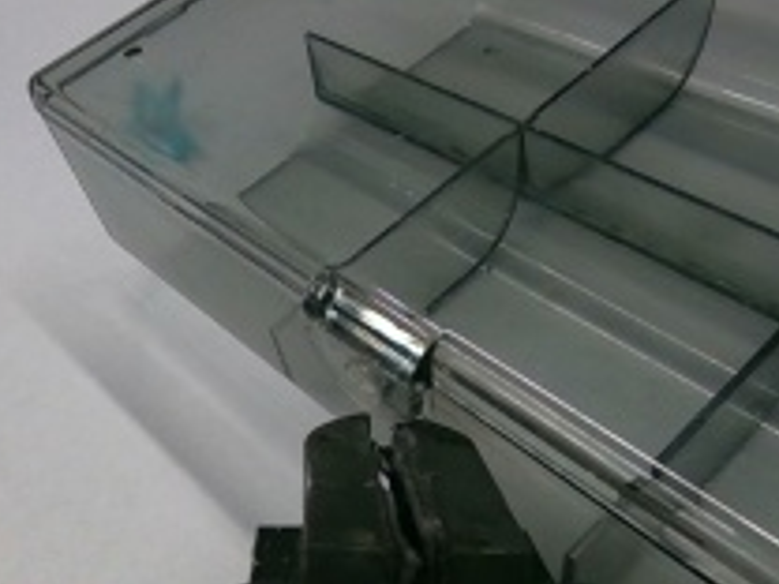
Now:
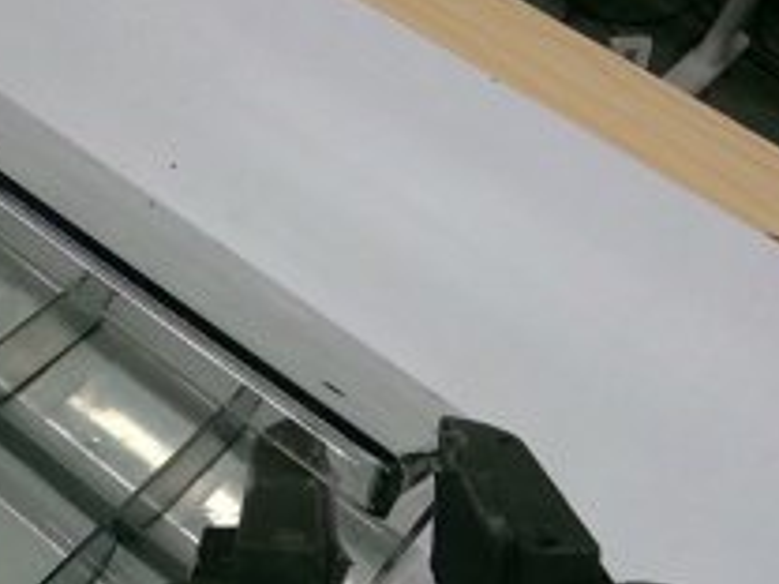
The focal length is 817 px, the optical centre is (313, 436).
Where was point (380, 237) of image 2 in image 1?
out of view
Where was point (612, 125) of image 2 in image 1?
out of view
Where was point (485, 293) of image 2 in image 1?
out of view
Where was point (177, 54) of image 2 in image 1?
out of view
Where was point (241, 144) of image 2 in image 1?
out of view
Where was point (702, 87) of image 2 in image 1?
out of view
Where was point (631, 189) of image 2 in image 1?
out of view
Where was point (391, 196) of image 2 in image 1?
out of view
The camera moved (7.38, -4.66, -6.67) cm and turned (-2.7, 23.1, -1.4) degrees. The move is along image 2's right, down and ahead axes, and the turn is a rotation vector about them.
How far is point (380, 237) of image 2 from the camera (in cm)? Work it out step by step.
In image 1: out of view, so can't triangulate
Estimated depth: about 29.6 cm
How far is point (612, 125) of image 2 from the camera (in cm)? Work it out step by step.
In image 1: out of view, so can't triangulate
Estimated depth: about 38.5 cm
